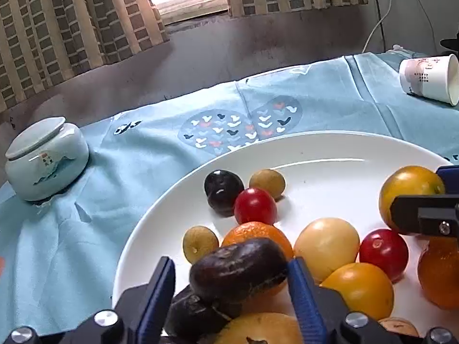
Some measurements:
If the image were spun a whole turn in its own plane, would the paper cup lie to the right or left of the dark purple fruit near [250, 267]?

right

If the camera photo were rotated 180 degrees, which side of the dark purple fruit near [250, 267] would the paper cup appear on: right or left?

left

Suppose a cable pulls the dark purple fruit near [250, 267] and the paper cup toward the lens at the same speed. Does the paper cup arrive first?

no

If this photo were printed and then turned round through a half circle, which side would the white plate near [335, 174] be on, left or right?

left

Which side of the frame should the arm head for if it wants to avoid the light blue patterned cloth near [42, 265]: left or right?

right

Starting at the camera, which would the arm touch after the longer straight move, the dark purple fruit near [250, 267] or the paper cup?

the paper cup

